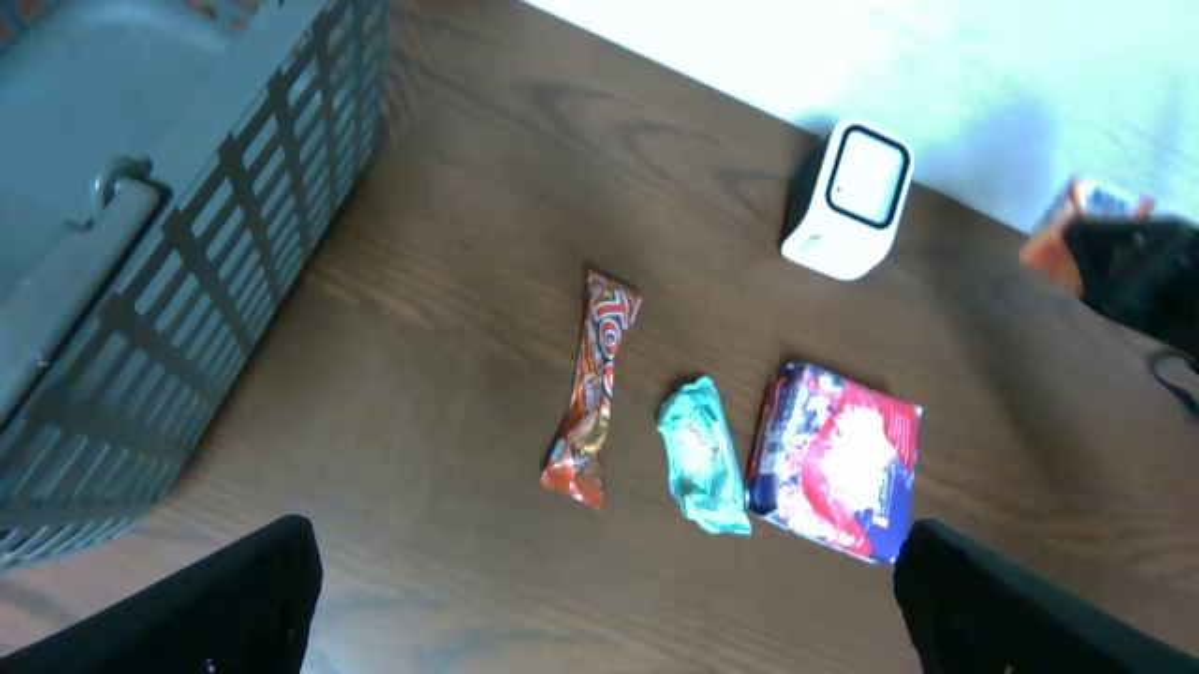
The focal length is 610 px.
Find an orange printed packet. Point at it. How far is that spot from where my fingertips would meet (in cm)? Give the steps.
Where the fingertips would meet: at (596, 552), depth ≈ 9.5 cm
Orange printed packet: at (572, 474), depth ≈ 44.3 cm
Ahead = object depth - fingertip depth = 44.3 - 9.5 = 34.8 cm
Right of the fingertips ≈ -2.1 cm
Down from the fingertips ≈ 6.6 cm
Straight-line distance = √(ahead² + right² + down²) = √(34.8² + (-2.1)² + 6.6²) = 35.5 cm
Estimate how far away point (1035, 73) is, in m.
0.506
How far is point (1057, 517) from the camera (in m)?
0.570
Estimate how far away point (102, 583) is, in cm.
35.7
